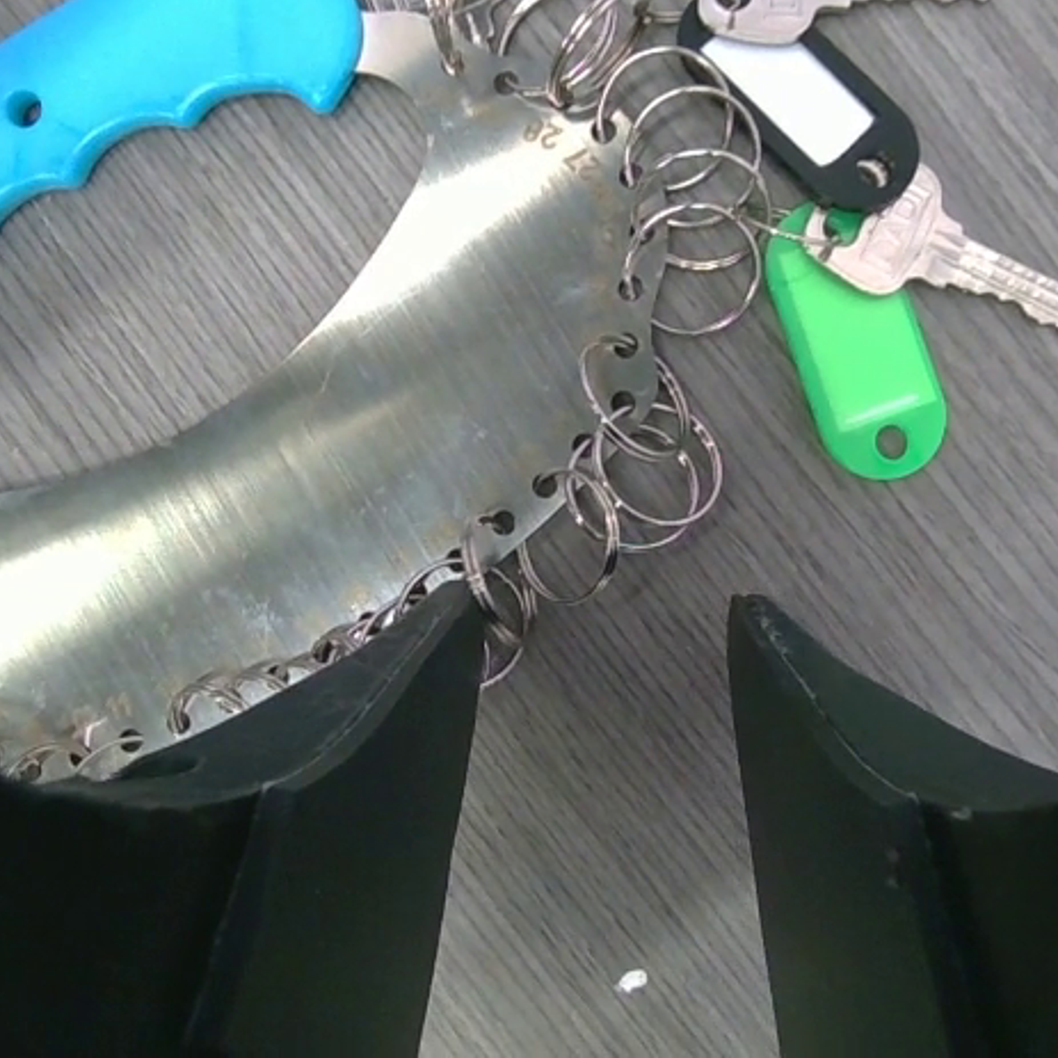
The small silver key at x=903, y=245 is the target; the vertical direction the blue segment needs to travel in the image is down.
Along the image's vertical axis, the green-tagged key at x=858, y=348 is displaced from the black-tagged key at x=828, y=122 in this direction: down.
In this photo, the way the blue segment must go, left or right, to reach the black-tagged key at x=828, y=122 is right.
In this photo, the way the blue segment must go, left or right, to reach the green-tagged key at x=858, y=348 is right.
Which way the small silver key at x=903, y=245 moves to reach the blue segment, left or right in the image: left.
